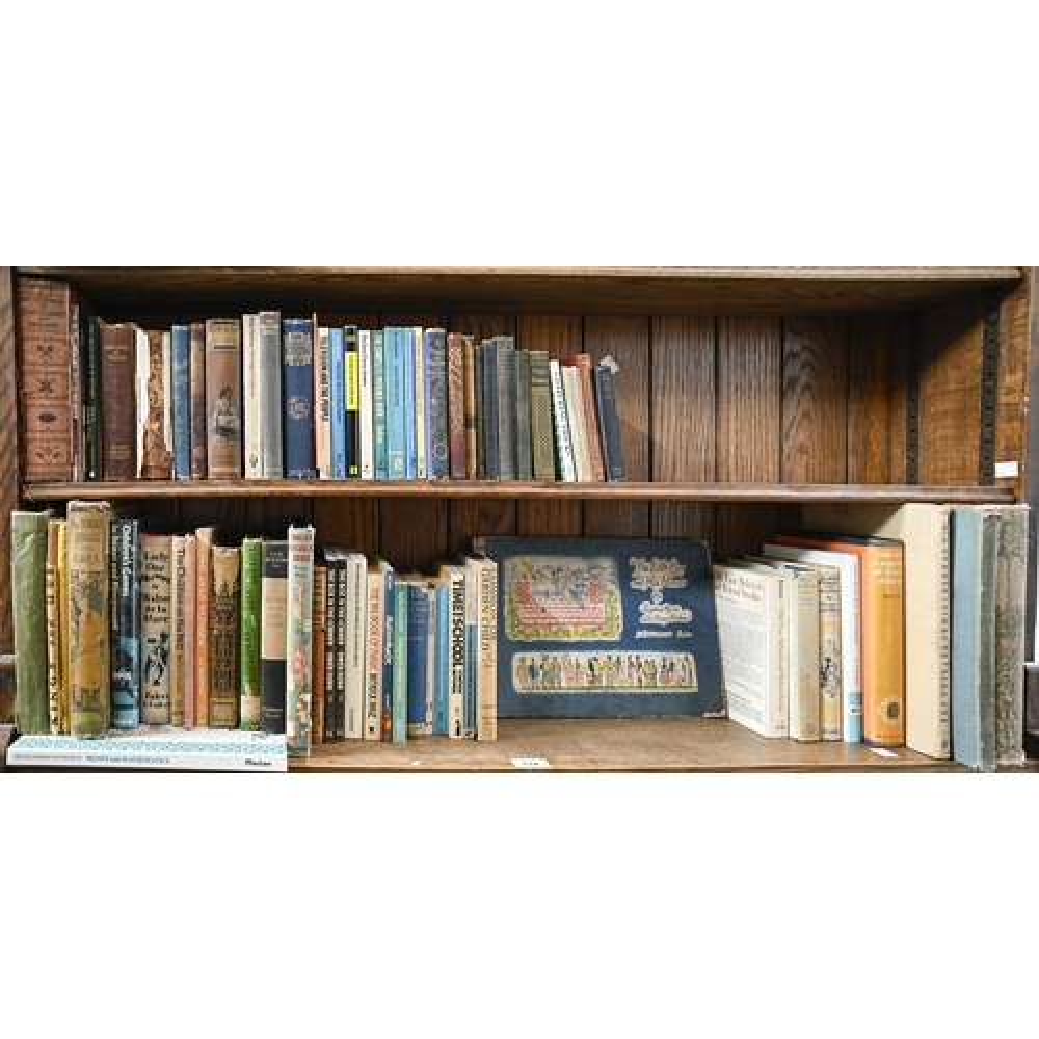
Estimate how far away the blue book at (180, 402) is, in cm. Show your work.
Endpoints: (181, 325), (180, 478)
Real span ≈ 24.0 cm
Apparent span = √((181 − 180)² + (478 − 325)²) = 153 px
Focal length ≈ 1020 px
Distance from the camera = focal length × real span / apparent span = 1020 × 24.0 / 153 = 160.0 cm
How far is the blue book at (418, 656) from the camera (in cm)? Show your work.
Endpoints: (418, 575), (419, 737)
Real span ≈ 25.9 cm
Apparent span = √((419 − 418)² + (737 − 575)²) = 162 px
Distance from the camera = focal length × real span / apparent span = 1020 × 25.9 / 162 = 163.1 cm
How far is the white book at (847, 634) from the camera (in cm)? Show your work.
Endpoints: (776, 544), (860, 742)
Real span ≈ 34.9 cm
Apparent span = √((860 − 776)² + (742 − 544)²) = 215 px
Distance from the camera = focal length × real span / apparent span = 1020 × 34.9 / 215 = 165.6 cm
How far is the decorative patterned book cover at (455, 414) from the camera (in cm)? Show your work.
Endpoints: (455, 333), (457, 479)
Real span ≈ 23.2 cm
Apparent span = √((457 − 455)² + (479 − 333)²) = 146 px
Distance from the camera = focal length × real span / apparent span = 1020 × 23.2 / 146 = 162.1 cm
